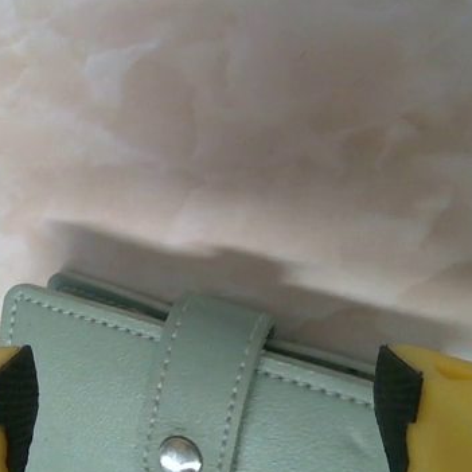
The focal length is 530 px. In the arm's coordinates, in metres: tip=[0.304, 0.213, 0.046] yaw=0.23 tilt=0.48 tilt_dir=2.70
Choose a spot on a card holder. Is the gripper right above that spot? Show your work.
Card holder: at (215, 410)
Spot straight below the gripper: (242, 325)
Error right in the image ~ -0.004 m
Error up in the image ~ -0.018 m
Image right, in the arm's axes = (cos(yaw), sin(yaw)) = (cos(0.23), sin(0.23)) = (0.974, 0.228)
Image up, in the arm's axes = (-sin(yaw), cos(yaw)) = (-0.228, 0.974)
Move = error right * image right + error up * image up = -0.004 * (0.974, 0.228) + (-0.018) * (-0.228, 0.974) = (0.000, -0.018) m
New position = tip + move = (0.304, 0.213) + (0.000, -0.018) = (0.304, 0.195) m
Length of the move = sqrt(0.000**2 + (-0.018)**2) = 0.018 m
Lined up (within 0.02 m)? 0.018 < 0.02, so yes
